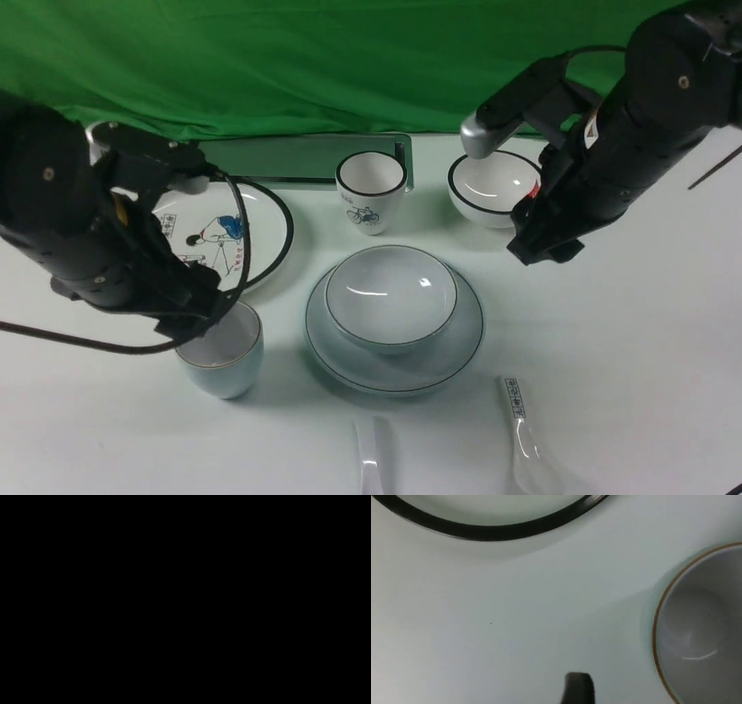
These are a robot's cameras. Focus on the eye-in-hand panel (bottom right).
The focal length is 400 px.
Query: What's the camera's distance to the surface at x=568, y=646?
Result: 22.5 cm
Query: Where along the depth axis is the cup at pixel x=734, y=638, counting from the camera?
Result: 21.6 cm
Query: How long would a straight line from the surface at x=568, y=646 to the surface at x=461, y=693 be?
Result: 6.7 cm
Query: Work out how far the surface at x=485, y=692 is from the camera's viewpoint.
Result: 22.6 cm
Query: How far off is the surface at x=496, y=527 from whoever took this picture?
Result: 20.4 cm
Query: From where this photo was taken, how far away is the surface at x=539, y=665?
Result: 22.6 cm
